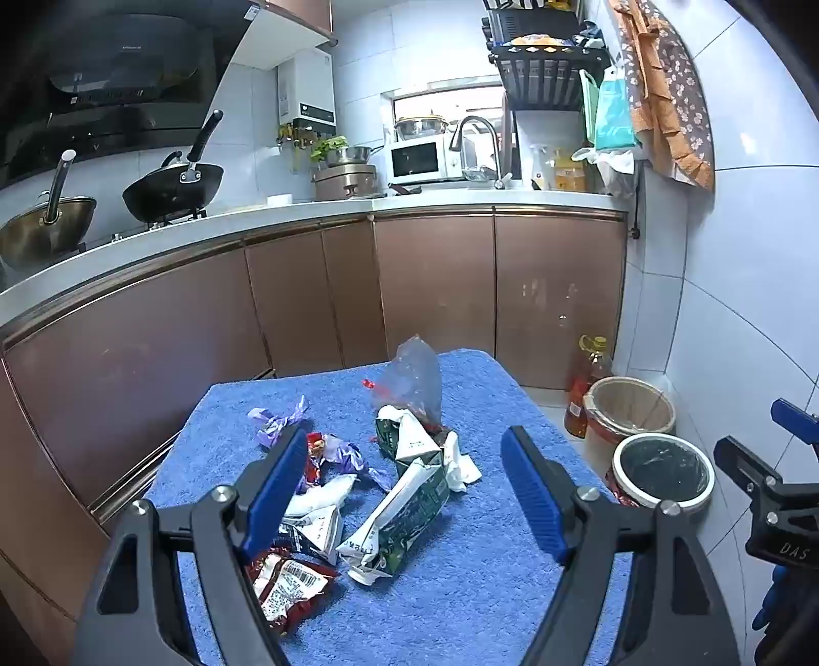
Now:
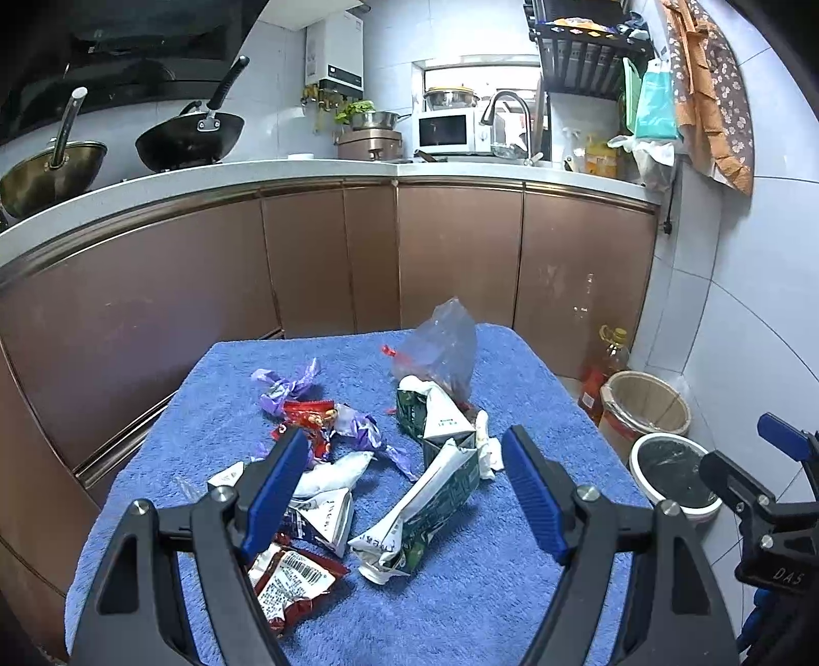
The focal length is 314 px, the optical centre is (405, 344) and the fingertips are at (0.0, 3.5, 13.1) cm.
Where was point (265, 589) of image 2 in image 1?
[270, 595]
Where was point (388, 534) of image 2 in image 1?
[366, 538]
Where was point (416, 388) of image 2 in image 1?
[391, 416]
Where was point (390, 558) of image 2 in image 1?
[370, 559]
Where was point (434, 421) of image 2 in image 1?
[405, 444]
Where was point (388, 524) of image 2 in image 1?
[365, 530]
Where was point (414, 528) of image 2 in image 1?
[391, 535]
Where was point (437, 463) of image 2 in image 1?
[404, 479]
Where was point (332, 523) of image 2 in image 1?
[324, 535]
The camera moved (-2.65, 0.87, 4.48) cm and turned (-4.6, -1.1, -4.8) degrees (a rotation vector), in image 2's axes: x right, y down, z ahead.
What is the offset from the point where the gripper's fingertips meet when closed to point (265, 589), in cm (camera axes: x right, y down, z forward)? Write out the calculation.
In image 1: (270, 595)
Lens distortion: too large to triangulate
Depth: about 16.4 cm
Right of the camera: about -10.5 cm
Down from the camera: about 18.4 cm
Offset = (right, down, depth) - fingertips = (-10.5, 18.4, 16.4) - (0.0, 3.5, 13.1) = (-10.5, 14.9, 3.3) cm
Between the fingers? no
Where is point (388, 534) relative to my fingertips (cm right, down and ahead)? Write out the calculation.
In image 1: (366, 538)
Lens distortion: too large to triangulate
Depth: about 17.4 cm
Right of the camera: about -1.1 cm
Down from the camera: about 12.1 cm
Offset = (right, down, depth) - fingertips = (-1.1, 12.1, 17.4) - (0.0, 3.5, 13.1) = (-1.1, 8.6, 4.3) cm
Between the fingers? no
